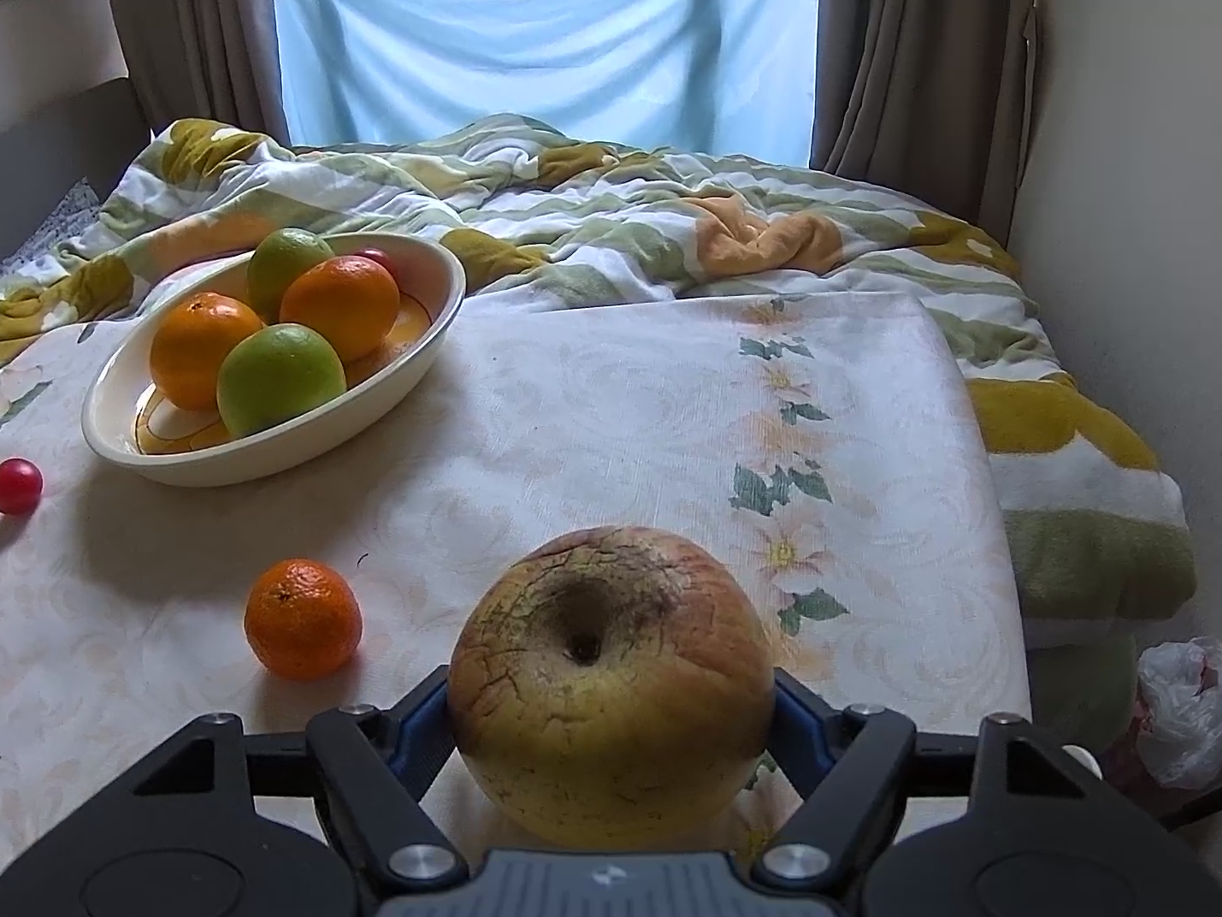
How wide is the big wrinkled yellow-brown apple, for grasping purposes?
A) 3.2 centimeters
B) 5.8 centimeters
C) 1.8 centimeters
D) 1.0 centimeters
B

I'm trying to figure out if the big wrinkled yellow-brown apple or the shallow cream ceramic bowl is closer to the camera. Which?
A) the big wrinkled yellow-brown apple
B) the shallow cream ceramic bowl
A

